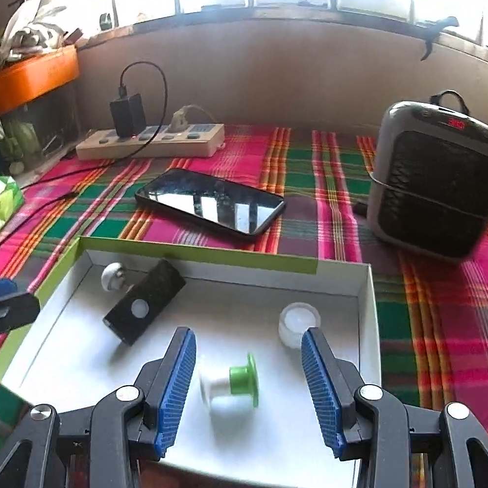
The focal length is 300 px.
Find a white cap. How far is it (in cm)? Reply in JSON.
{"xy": [300, 321], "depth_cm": 18.9}
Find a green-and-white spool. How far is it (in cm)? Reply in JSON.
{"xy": [231, 384], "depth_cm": 15.2}
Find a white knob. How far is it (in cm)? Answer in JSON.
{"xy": [112, 276], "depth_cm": 22.0}
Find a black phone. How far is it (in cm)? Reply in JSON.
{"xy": [209, 201], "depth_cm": 30.9}
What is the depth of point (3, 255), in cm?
28.1
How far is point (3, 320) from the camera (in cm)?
11.3
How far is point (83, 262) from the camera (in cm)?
24.5
